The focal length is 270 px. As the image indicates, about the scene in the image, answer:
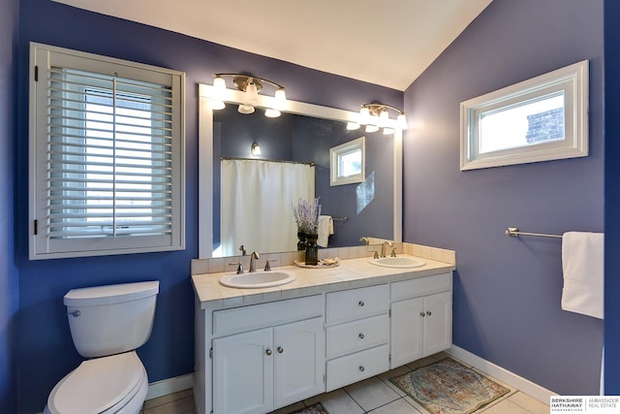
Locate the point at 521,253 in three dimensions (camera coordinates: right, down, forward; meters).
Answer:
(1.41, 0.31, 1.81)

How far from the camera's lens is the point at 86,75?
1.54 metres

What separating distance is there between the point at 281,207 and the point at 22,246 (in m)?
1.52

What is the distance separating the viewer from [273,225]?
215cm

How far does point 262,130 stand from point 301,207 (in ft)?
2.23

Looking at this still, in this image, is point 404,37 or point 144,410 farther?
point 404,37

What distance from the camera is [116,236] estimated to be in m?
1.60

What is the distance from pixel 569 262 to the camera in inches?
59.5

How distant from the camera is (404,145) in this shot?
2686mm

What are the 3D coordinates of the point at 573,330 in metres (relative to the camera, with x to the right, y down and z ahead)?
(1.53, 0.72, 1.58)

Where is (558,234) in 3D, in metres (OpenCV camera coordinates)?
(1.49, 0.16, 1.63)

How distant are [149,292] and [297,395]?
1052mm

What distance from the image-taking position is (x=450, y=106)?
7.33ft

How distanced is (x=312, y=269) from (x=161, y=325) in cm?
107

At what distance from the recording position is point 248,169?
6.77ft

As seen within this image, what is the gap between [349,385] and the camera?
1.89 metres

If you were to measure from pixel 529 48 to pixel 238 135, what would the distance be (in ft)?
6.64

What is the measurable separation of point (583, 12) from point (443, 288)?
6.28 ft

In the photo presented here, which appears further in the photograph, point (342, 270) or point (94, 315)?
point (342, 270)

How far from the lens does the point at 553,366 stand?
5.46 ft
